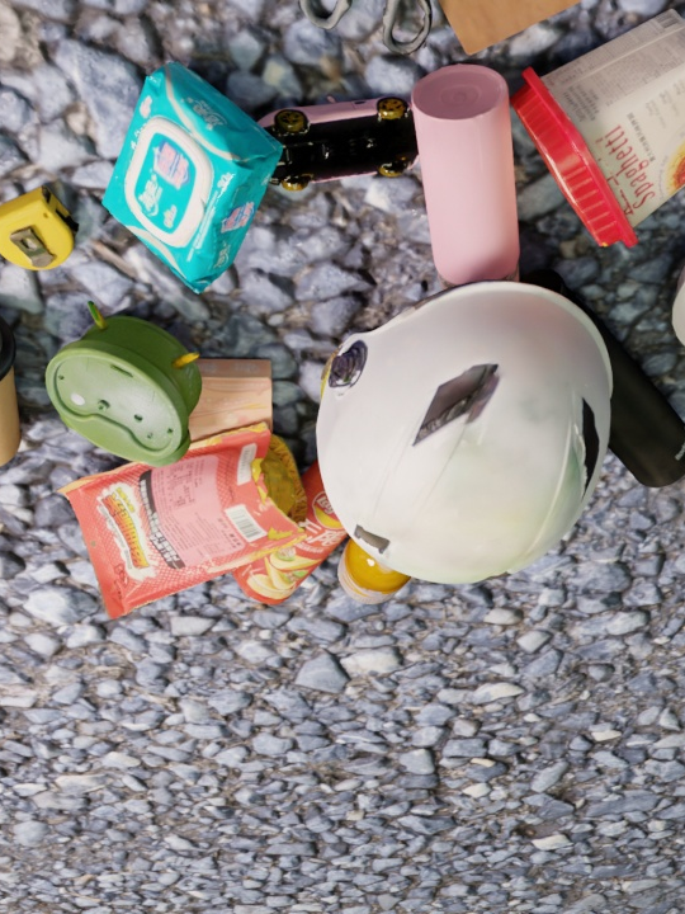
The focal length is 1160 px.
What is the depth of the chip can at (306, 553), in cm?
108.1
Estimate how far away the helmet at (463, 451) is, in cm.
87.4
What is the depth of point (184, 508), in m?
0.976
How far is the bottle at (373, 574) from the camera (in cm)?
109.1
